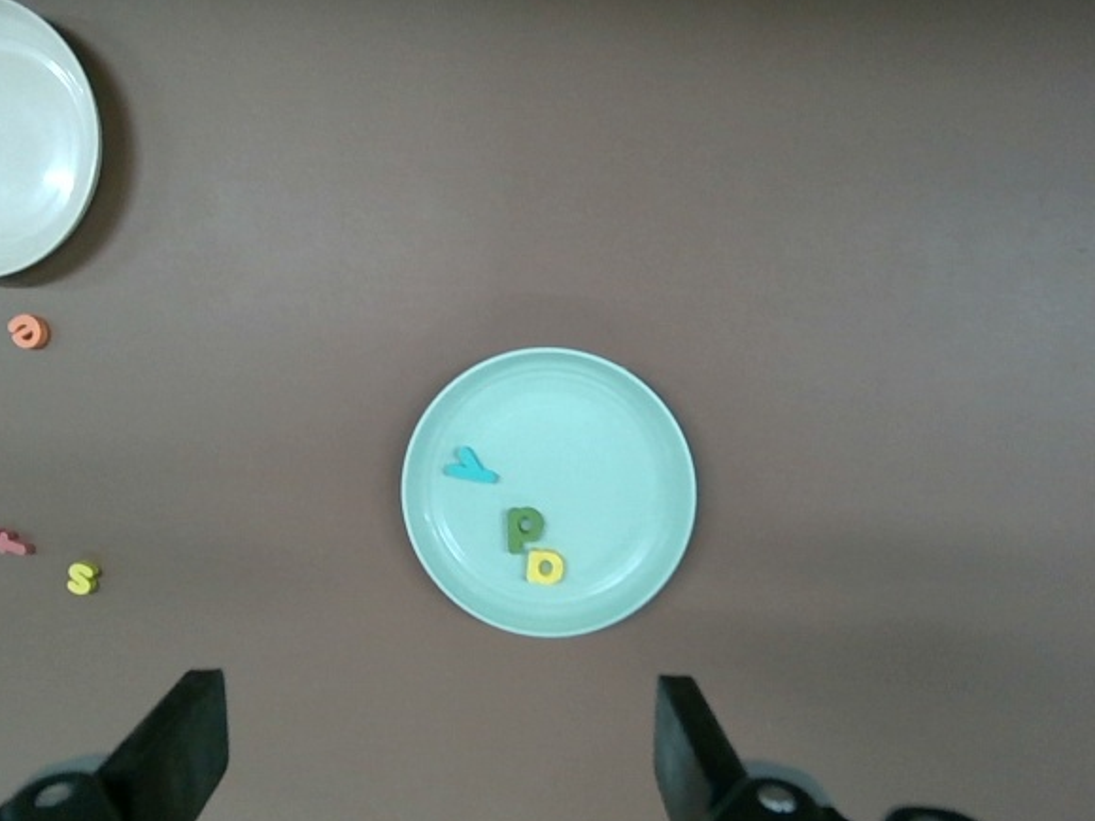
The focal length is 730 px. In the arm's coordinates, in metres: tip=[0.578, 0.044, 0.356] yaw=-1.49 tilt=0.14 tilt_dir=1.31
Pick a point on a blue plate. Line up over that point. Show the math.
Blue plate: pixel (552, 478)
Spot straight below the gripper: (540, 474)
Offset right in the image ≈ 0.009 m
Offset up in the image ≈ -0.003 m
Image right, in the arm's axes = (cos(yaw), sin(yaw)) = (cos(-1.49), sin(-1.49)) = (0.081, -0.997)
Image up, in the arm's axes = (-sin(yaw), cos(yaw)) = (0.997, 0.081)
Move = offset right * image right + offset up * image up = 0.009 * (0.081, -0.997) + (-0.003) * (0.997, 0.081) = (-0.002, -0.009) m
Goal = tip + move = (0.578, 0.044) + (-0.002, -0.009) = (0.576, 0.035) m
Length of the move = sqrt((-0.002)^2 + (-0.009)^2) = 0.009 m
Already lined up (within 0.02 m)? 0.009 < 0.02, so yes
